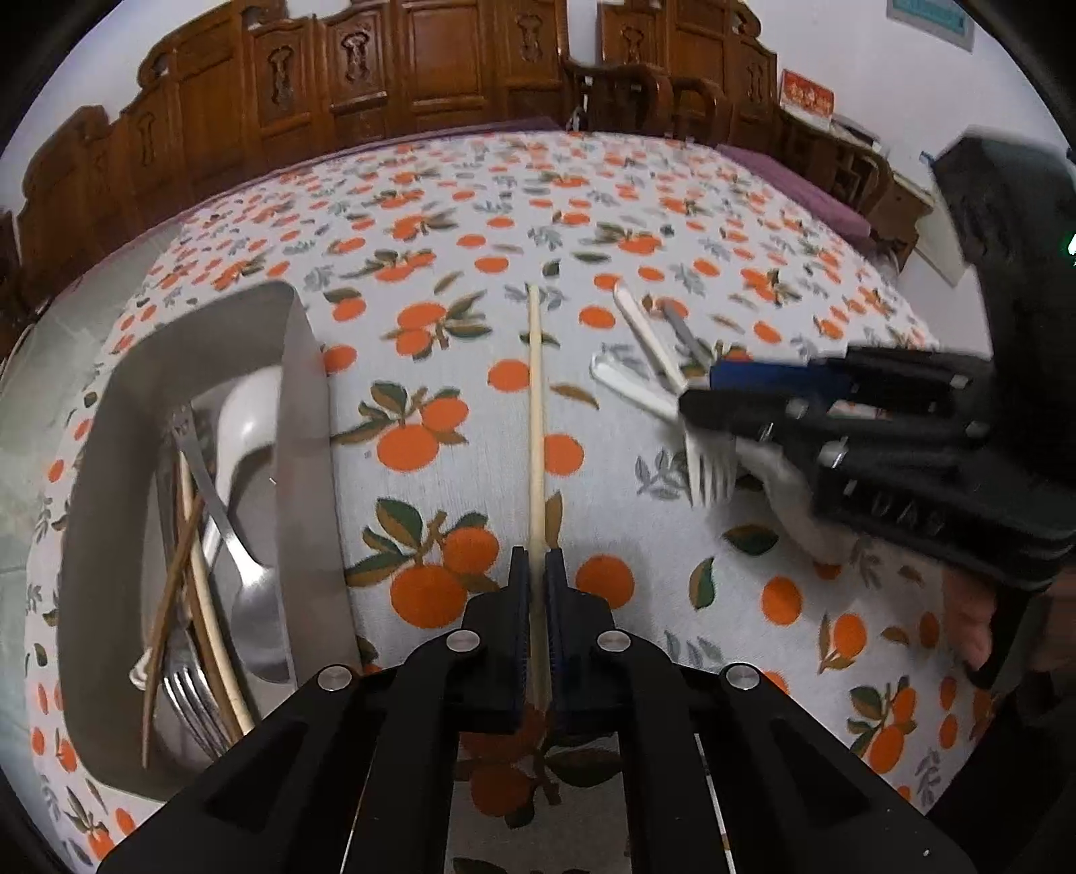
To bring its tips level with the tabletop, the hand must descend 0.7 inches.
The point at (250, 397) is 0.9 inches above the tabletop.
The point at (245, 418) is 0.8 inches above the tabletop.
